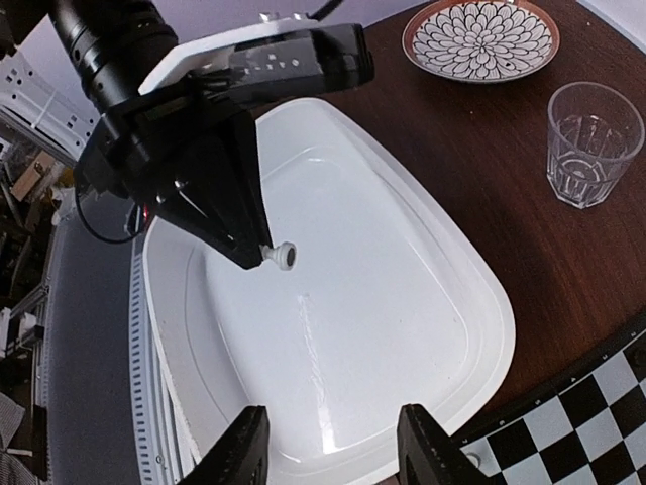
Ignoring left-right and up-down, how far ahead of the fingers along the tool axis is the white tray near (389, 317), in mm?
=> 182
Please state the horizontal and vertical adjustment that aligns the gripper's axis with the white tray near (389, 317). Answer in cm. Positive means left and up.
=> (-5.2, -9.4)
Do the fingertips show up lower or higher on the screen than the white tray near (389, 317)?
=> lower
